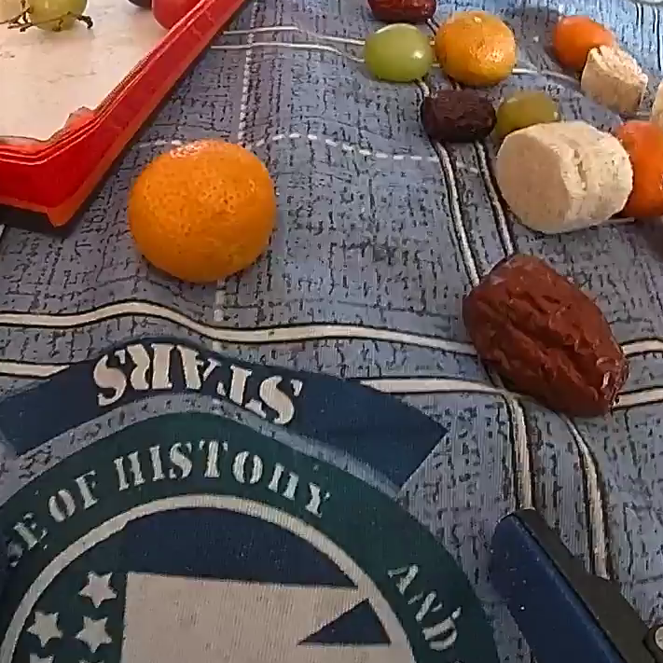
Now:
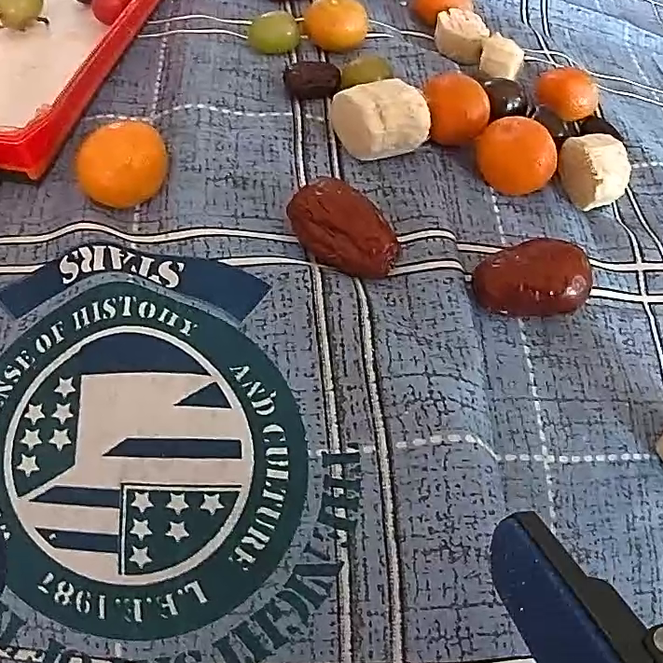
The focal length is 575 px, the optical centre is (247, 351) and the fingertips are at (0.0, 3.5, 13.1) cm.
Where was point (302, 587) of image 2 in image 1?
out of view
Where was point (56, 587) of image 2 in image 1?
out of view
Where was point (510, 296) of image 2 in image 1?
out of view
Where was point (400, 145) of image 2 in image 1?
[596, 215]
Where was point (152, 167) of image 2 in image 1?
[256, 217]
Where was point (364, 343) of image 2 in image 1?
[592, 528]
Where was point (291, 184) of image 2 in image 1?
[456, 262]
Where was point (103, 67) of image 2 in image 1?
[165, 79]
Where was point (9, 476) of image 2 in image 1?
out of view
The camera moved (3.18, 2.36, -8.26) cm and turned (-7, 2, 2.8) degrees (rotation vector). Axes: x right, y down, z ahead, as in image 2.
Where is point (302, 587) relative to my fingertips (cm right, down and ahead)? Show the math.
Same point in image 1: out of view, so can't triangulate
Depth ≈ 16.4 cm
Right of the camera ≈ 1.7 cm
Down from the camera ≈ 7.2 cm
From the fingertips = (right, down, depth) − fingertips = (1.7, 7.2, 16.4) − (0.0, 3.5, 13.1) = (1.7, 3.7, 3.3) cm
Between the fingers? no
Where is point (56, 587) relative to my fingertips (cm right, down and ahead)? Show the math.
Same point in image 1: out of view, so can't triangulate
Depth ≈ 16.3 cm
Right of the camera ≈ -6.0 cm
Down from the camera ≈ 7.4 cm
From the fingertips = (right, down, depth) − fingertips = (-6.0, 7.4, 16.3) − (0.0, 3.5, 13.1) = (-6.0, 3.9, 3.2) cm
Between the fingers? no
